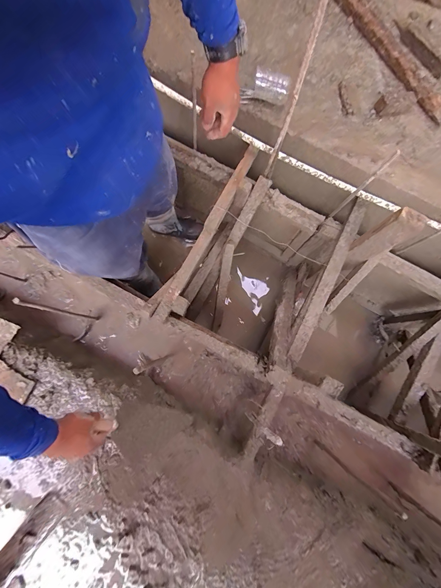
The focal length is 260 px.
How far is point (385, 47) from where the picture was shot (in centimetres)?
88.4

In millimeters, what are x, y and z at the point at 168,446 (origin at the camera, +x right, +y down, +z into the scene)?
(-147, 429, 728)

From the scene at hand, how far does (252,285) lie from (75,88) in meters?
1.229

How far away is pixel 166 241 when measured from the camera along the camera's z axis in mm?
1340

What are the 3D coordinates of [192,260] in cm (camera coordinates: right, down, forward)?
(-9.5, -11.6, 89.0)

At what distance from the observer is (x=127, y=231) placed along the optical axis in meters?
0.651

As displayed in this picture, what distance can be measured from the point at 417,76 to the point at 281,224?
0.648 metres

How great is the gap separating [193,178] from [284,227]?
1.456 ft

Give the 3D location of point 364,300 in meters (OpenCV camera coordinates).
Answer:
(0.756, 0.035, 1.364)

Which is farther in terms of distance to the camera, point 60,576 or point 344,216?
point 344,216

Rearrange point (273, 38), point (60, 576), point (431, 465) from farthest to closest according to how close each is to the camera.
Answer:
point (273, 38) > point (431, 465) > point (60, 576)

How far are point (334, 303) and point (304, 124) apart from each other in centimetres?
63.7

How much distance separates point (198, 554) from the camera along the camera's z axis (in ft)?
2.210

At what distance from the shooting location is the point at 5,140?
191 millimetres

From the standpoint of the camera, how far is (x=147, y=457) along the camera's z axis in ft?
2.317

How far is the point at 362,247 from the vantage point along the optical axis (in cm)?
83.3

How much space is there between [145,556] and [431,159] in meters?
1.512

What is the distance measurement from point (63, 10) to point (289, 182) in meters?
1.034

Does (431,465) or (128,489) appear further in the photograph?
(431,465)

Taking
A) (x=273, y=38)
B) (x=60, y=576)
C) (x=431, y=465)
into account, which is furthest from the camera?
(x=273, y=38)

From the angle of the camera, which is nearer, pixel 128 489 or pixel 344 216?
pixel 128 489

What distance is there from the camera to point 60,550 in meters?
0.656

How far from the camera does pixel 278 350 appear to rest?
0.843 metres
